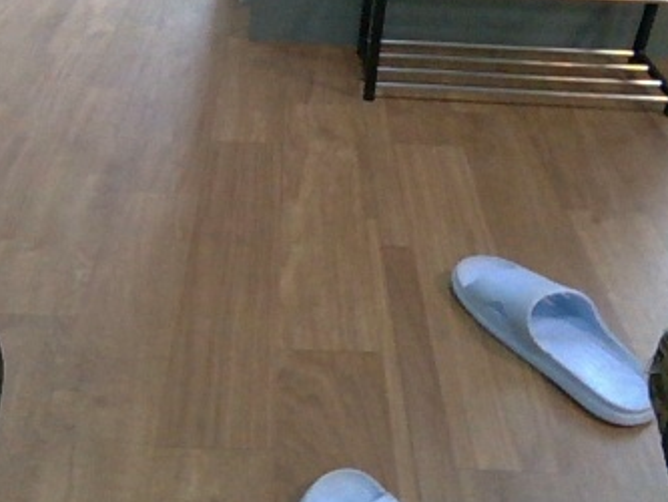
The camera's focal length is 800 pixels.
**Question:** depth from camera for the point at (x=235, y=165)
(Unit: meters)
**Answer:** About 1.096 meters.

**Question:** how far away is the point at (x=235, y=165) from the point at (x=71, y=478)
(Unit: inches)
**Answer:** About 20.8 inches apart.

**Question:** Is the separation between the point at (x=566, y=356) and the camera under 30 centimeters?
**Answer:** no

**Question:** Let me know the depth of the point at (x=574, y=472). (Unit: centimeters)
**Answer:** Roughly 74.2 centimeters from the viewpoint.

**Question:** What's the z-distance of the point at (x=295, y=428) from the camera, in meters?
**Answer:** Close to 0.747 meters.

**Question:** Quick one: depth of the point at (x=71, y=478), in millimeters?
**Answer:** Its depth is about 679 millimeters.

